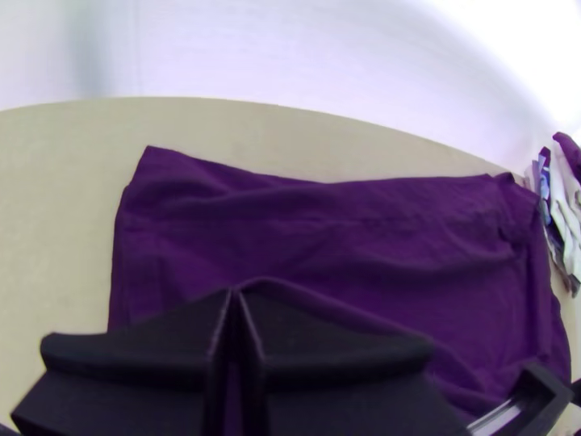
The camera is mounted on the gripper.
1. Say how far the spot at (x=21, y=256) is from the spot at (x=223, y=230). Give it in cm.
Around 14.8 cm
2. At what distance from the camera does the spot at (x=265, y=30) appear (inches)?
Around 10.6 in
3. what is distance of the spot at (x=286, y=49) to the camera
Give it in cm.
Around 29.9 cm
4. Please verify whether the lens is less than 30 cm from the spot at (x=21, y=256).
Yep
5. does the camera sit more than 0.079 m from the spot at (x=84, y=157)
Yep
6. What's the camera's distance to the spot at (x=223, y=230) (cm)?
Around 16.5 cm
